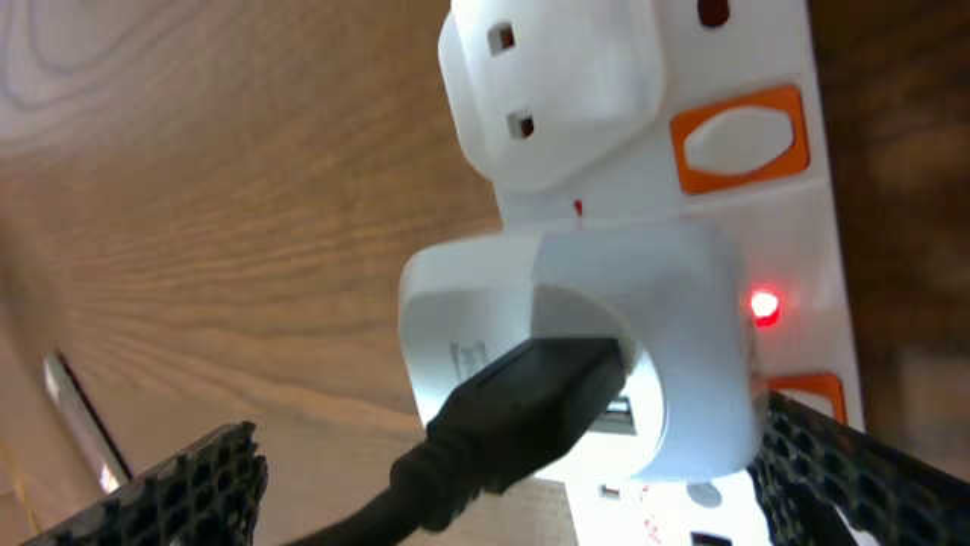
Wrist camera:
Is the white adapter at (x=634, y=282) to your left, gripper-wise?
A: Yes B: No
B

Using the camera on the wrist, should the hand be nudged up or down to point right at the white adapter at (x=634, y=282)?
A: down B: up
B

What's the camera depth reading for the white adapter at (x=634, y=282)?
A: 0.072 m B: 0.016 m C: 0.034 m D: 0.153 m
A

